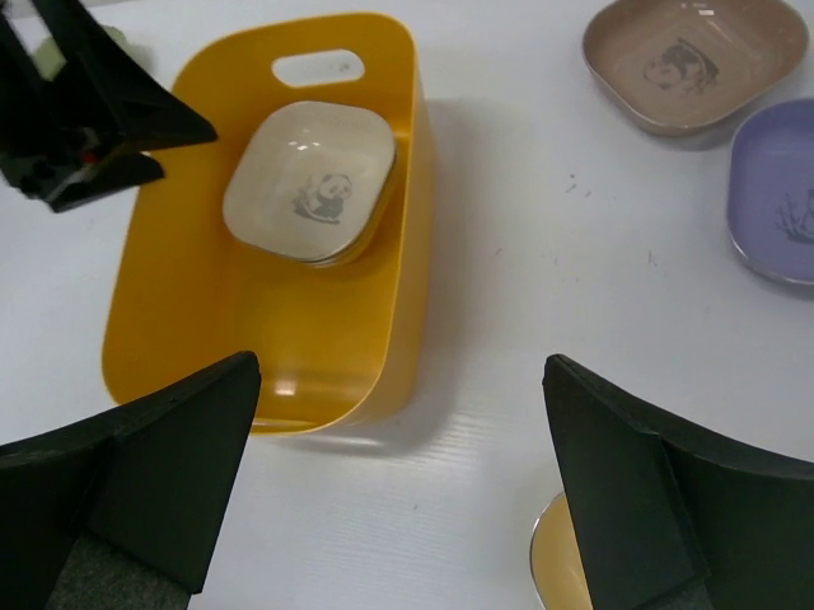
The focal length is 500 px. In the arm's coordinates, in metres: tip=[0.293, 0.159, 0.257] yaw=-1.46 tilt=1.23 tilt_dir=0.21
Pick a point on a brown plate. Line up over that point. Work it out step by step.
Brown plate: at (679, 64)
Where the gripper would land: (501, 434)
Offset right in the picture ≈ 0.171 m
Offset up in the picture ≈ 0.304 m
Picture right, in the arm's axes = (cos(yaw), sin(yaw)) = (cos(-1.46), sin(-1.46)) = (0.111, -0.994)
Picture up, in the arm's axes = (-sin(yaw), cos(yaw)) = (0.994, 0.111)
Move = offset right · picture right + offset up · picture up = 0.171 · (0.111, -0.994) + 0.304 · (0.994, 0.111) = (0.321, -0.136) m
Goal = tip + move = (0.293, 0.159) + (0.321, -0.136) = (0.614, 0.023) m
Length of the move = √(0.321² + (-0.136)²) = 0.349 m
Lined up already (within 0.02 m)? 0.349 ≥ 0.02, so no
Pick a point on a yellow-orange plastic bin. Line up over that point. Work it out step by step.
Yellow-orange plastic bin: at (332, 333)
Where the gripper would land: (501, 434)
Offset right in the picture ≈ -0.135 m
Offset up in the picture ≈ 0.085 m
Picture right, in the arm's axes = (cos(yaw), sin(yaw)) = (cos(-1.46), sin(-1.46)) = (0.111, -0.994)
Picture up, in the arm's axes = (-sin(yaw), cos(yaw)) = (0.994, 0.111)
Move = offset right · picture right + offset up · picture up = -0.135 · (0.111, -0.994) + 0.085 · (0.994, 0.111) = (0.070, 0.144) m
Goal = tip + move = (0.293, 0.159) + (0.070, 0.144) = (0.363, 0.303) m
Length of the move = √(0.070² + 0.144²) = 0.160 m
Lined up already (within 0.02 m)? 0.160 ≥ 0.02, so no
